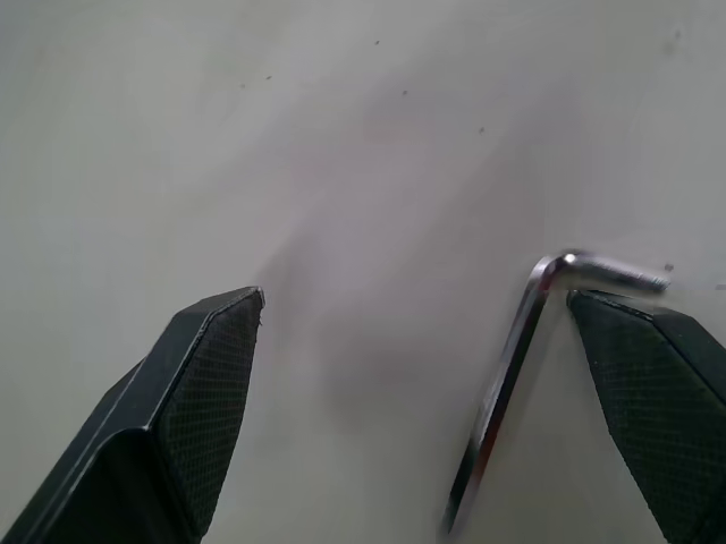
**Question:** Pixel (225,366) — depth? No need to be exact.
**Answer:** I'd say 78 mm.

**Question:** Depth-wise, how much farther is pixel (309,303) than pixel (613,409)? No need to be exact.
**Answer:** That's about 39 mm.

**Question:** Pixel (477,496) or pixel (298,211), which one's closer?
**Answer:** pixel (477,496)

